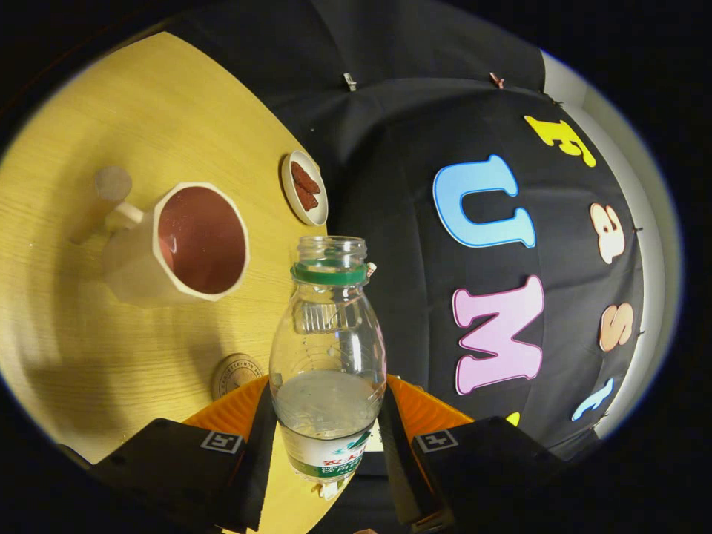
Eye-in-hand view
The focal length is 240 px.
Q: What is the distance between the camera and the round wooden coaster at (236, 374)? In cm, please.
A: 21.8cm
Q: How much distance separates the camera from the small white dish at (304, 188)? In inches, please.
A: 21.0in
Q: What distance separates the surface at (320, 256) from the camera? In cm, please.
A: 9.3cm
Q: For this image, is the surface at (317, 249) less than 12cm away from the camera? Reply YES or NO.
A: YES
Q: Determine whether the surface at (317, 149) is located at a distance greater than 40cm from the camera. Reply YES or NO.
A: YES
